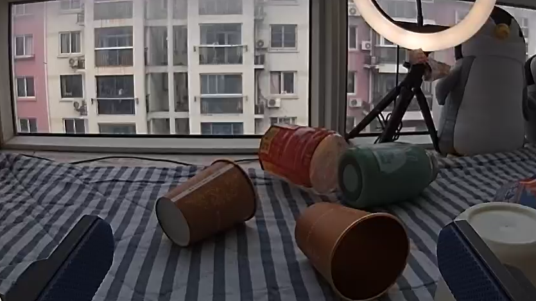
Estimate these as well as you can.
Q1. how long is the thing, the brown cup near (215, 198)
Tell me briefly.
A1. Measured along its longest side, the brown cup near (215, 198) is about 10.3 cm.

